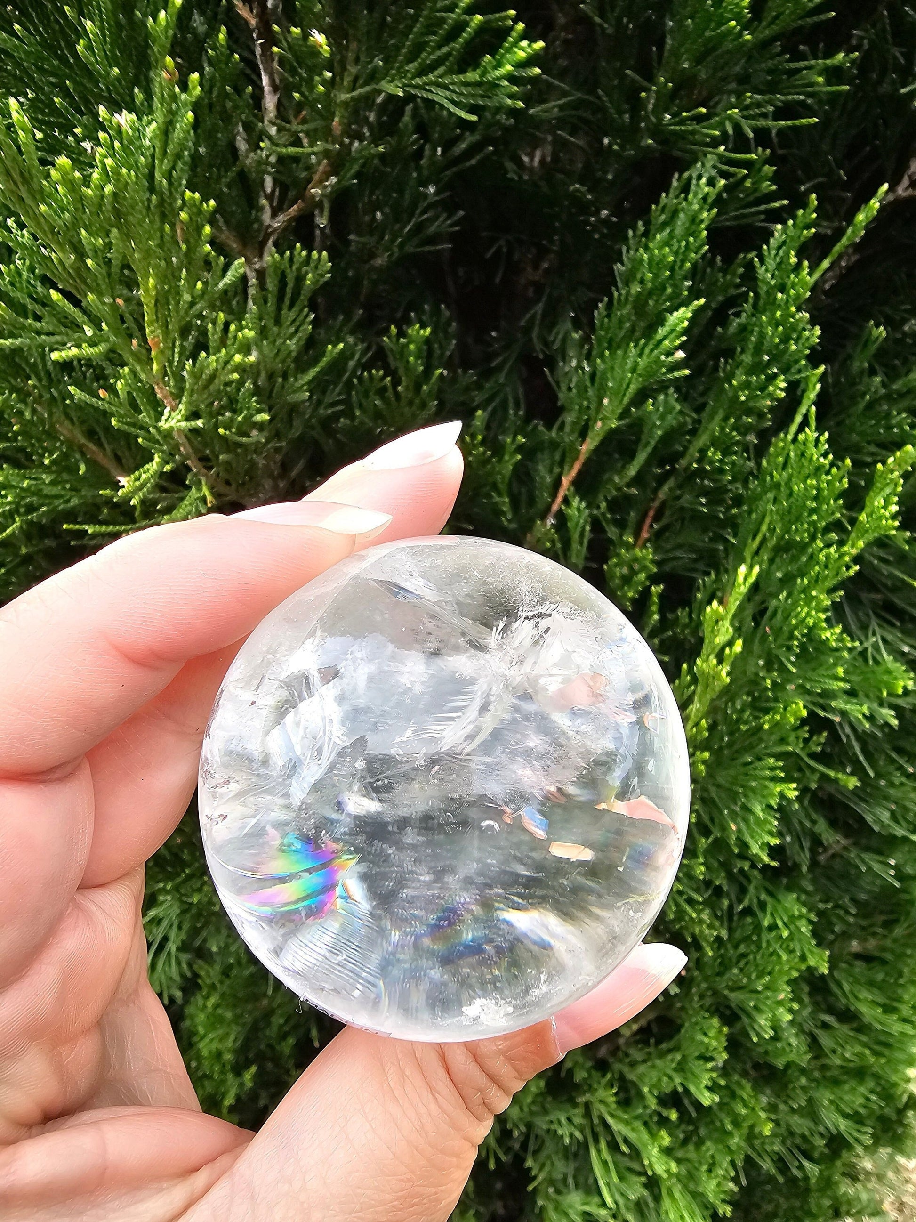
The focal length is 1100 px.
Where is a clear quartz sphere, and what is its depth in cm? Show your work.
Position in the image: (442, 787)
Edges: (376, 1029), (508, 545)
Size in the image = sqrt((508 - 376)^2 + (1029 - 545)^2) = 502 px
Actual size: about 6.2 cm
Depth = focal length * actual size / size in the image = 1100 * 6.2 / 502 = 13.6 cm
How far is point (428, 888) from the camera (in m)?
0.132
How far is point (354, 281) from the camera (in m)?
0.190
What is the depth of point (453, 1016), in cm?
13.5
